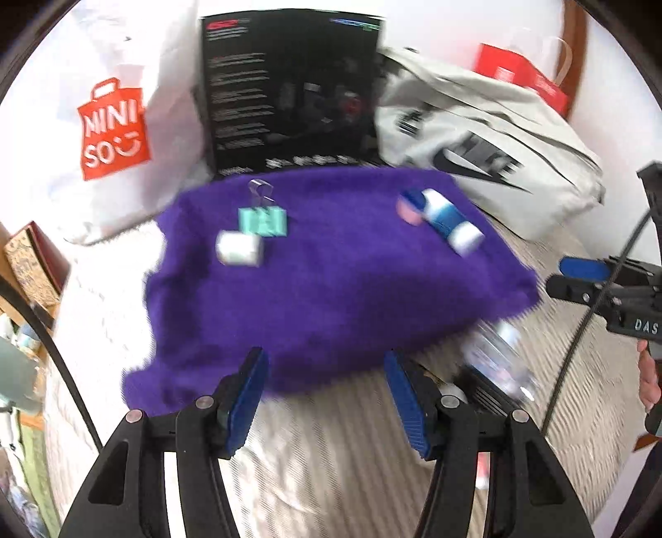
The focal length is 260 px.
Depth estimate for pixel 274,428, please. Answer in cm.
It's 14.9 centimetres away.
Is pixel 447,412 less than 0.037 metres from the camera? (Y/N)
N
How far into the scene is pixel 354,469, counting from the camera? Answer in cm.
Its depth is about 13.5 centimetres.
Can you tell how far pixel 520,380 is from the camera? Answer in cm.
About 14.8 centimetres from the camera.
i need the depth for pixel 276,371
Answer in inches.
The depth is 6.5 inches.
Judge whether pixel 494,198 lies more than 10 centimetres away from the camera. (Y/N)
Y
